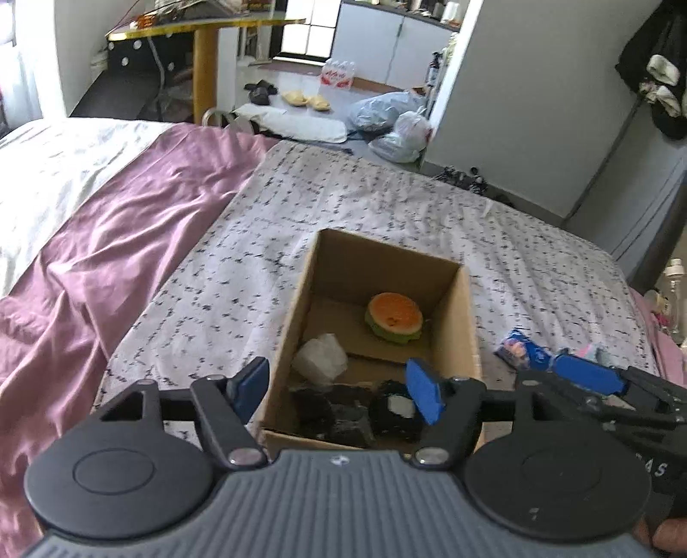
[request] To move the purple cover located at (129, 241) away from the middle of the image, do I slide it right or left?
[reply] Left
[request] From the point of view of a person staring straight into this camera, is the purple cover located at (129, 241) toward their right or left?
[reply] Right
